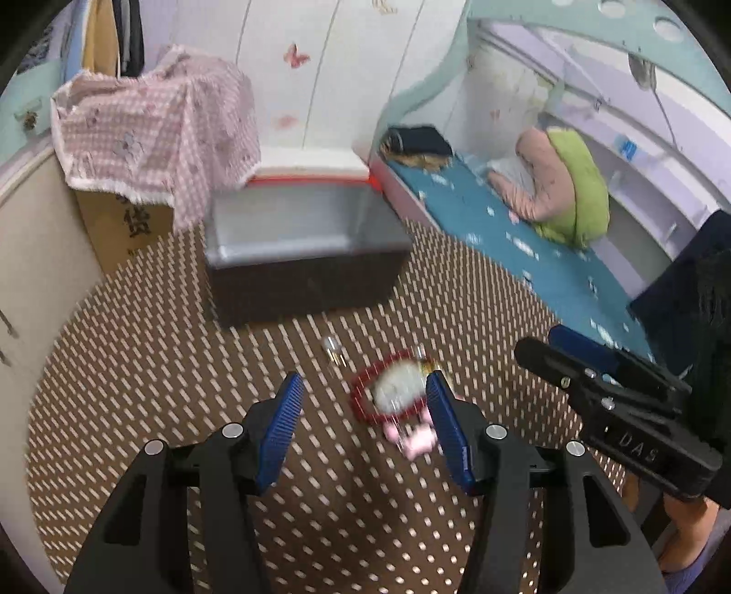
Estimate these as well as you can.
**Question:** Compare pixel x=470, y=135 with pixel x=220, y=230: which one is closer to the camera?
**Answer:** pixel x=220, y=230

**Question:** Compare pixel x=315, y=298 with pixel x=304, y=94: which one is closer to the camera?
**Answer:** pixel x=315, y=298

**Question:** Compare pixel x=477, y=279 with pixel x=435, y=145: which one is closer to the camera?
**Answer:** pixel x=477, y=279

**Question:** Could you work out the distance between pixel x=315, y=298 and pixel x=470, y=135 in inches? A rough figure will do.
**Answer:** 71 inches

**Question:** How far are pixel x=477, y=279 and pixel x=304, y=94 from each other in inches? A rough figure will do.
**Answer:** 53 inches

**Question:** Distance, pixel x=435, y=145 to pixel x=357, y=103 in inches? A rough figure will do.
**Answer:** 18 inches

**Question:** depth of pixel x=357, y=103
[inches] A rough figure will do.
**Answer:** 47 inches

